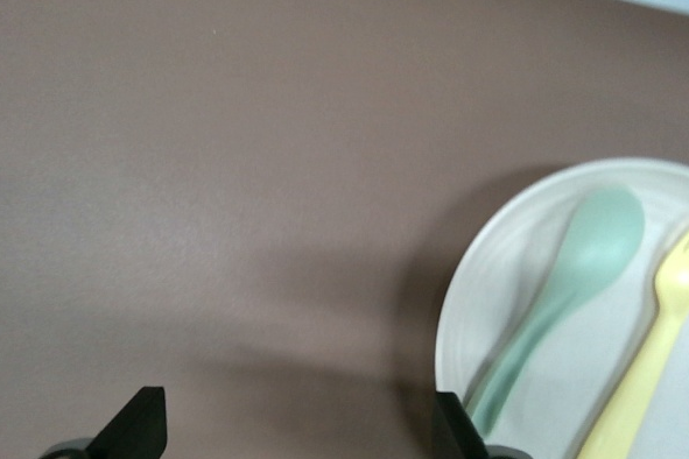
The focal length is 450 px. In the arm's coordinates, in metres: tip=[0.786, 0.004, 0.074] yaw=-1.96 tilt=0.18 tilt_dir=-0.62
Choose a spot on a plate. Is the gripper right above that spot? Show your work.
Plate: pixel (476, 276)
Going straight down, the gripper lands at: (303, 376)
Gap right in the picture ≈ 0.092 m
Gap up in the picture ≈ 0.051 m
Picture right, in the arm's axes = (cos(yaw), sin(yaw)) = (cos(-1.96), sin(-1.96)) = (-0.379, -0.925)
Picture up, in the arm's axes = (-sin(yaw), cos(yaw)) = (0.925, -0.379)
Move = gap right * picture right + gap up * picture up = 0.092 * (-0.379, -0.925) + 0.051 * (0.925, -0.379) = (0.012, -0.104) m
Goal = tip + move = (0.786, 0.004) + (0.012, -0.104) = (0.798, -0.100) m
Length of the move = sqrt(0.012^2 + (-0.104)^2) = 0.105 m
Lined up (within 0.02 m)? 0.105 >= 0.02, so no
